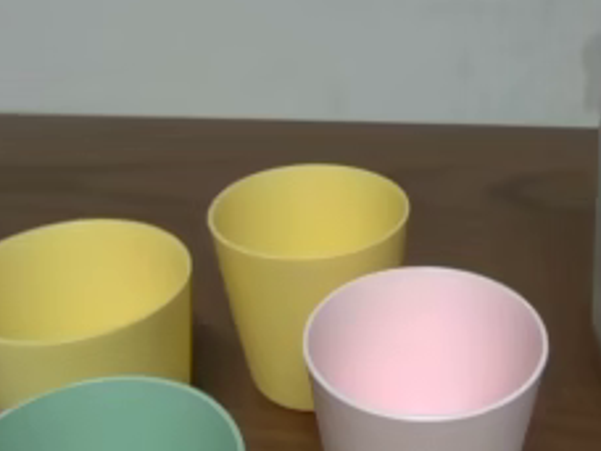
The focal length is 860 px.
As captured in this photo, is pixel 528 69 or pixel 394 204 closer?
pixel 394 204

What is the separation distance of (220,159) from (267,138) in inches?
1.66

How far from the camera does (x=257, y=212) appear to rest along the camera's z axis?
36.2 cm

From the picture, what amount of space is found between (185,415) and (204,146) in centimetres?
35.2

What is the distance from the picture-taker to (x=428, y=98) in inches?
23.11

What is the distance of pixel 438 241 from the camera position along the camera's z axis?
46.5 centimetres

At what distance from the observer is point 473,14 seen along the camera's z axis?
55.3cm

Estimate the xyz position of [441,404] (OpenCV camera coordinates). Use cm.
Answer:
(5.2, 6.6, 30.8)

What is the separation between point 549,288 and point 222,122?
11.13 inches

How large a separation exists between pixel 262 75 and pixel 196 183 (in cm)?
10.4

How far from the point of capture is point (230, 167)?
553mm

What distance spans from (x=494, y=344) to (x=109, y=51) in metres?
0.407

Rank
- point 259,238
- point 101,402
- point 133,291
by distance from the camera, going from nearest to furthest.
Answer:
1. point 101,402
2. point 133,291
3. point 259,238

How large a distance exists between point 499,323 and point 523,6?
0.327m

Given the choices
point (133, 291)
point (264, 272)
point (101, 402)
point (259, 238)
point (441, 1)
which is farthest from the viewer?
point (441, 1)

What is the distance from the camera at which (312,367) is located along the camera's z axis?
24.5 cm

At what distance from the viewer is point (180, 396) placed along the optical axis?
246 millimetres

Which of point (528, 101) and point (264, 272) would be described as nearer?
point (264, 272)

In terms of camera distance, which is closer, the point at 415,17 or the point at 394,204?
the point at 394,204

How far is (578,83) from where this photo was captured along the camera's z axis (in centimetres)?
56.3

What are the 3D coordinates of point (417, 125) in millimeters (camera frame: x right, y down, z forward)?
(83, -70, 599)

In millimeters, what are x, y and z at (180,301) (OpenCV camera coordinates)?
(-40, 26, 303)

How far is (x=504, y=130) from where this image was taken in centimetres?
58.6
